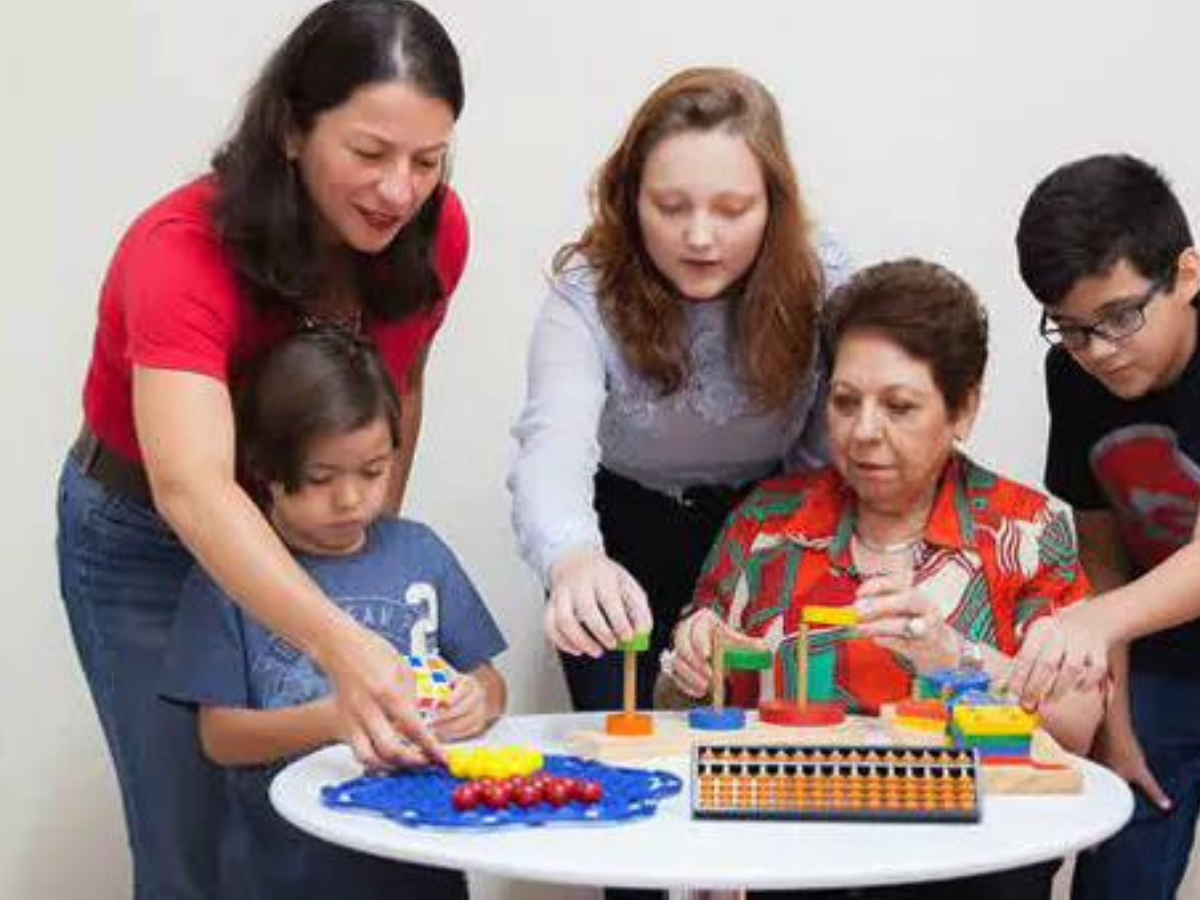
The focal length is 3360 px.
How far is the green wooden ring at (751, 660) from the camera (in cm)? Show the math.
Edge pixels: (723, 658), (773, 660)
Real size ~ 4.4 cm
Apparent size = sqrt((773 - 723)**2 + (660 - 658)**2) = 50 px
Distance from the camera = focal length * real size / apparent size = 3360 * 4.4 / 50 = 295.7 cm
